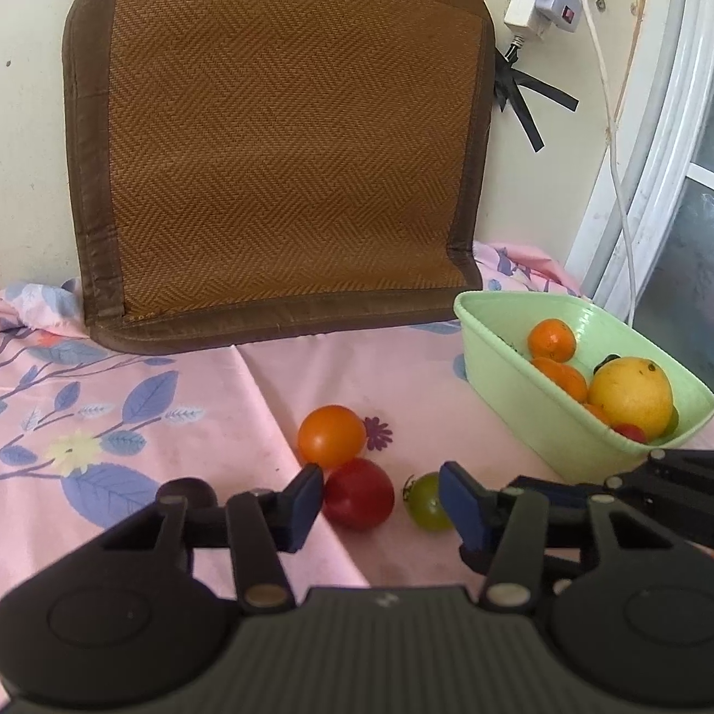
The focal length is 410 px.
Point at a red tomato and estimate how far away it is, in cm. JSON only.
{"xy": [360, 492], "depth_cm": 15.5}
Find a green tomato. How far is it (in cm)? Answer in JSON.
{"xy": [420, 492], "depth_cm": 16.6}
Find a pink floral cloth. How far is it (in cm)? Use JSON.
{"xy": [61, 435], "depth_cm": 16.3}
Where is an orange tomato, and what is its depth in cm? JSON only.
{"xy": [552, 340], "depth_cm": 29.7}
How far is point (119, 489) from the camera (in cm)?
15.1
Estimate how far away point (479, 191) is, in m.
0.397
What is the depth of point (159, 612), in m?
0.050
